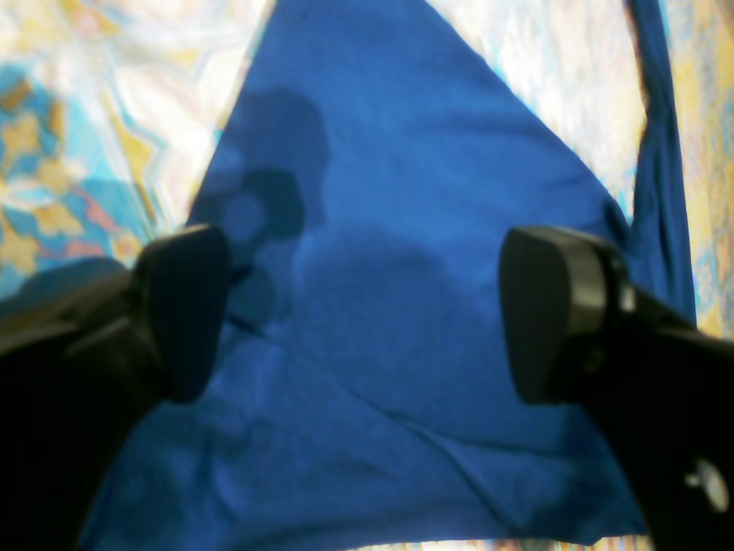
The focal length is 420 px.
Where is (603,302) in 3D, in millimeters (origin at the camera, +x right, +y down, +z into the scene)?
(40, 5, 68)

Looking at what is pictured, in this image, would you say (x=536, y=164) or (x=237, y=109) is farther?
(x=536, y=164)

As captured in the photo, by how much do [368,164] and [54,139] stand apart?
0.15 meters

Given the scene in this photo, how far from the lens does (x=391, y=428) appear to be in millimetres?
268

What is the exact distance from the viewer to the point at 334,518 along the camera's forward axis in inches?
9.70

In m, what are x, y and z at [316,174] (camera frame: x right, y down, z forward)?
(-0.028, -0.057, 0.234)

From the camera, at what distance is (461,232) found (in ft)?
0.97

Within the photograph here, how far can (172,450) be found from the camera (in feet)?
0.65

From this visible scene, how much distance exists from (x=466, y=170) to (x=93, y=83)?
222 mm

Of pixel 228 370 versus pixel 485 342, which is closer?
pixel 228 370

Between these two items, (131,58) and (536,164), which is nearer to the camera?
(131,58)

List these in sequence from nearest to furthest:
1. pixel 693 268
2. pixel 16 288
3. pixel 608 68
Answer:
pixel 16 288 → pixel 608 68 → pixel 693 268

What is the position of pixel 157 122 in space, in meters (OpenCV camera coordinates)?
(-0.094, -0.069, 0.190)

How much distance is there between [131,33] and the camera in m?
0.18

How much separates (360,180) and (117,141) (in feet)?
0.41

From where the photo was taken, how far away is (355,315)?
9.86 inches

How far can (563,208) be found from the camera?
36.1 cm

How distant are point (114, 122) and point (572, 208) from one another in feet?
1.14

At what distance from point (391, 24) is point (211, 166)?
147 mm

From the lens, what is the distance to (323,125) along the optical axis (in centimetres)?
23.4

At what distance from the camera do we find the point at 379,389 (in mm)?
262

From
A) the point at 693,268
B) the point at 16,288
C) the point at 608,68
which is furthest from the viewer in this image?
the point at 693,268

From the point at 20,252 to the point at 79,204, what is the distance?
0.03 meters
